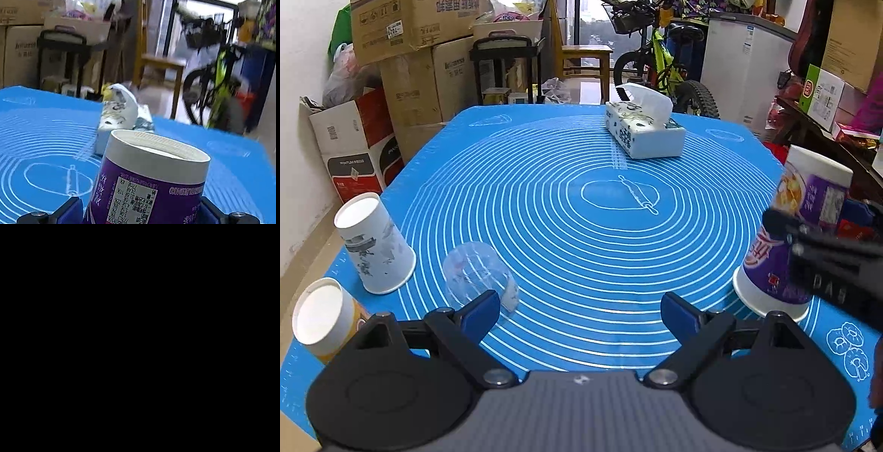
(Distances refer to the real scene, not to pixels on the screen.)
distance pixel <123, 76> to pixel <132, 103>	1.72 meters
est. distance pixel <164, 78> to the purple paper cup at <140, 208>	2.92 meters
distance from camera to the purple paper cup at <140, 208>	0.10 meters
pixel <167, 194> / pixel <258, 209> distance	0.29 meters
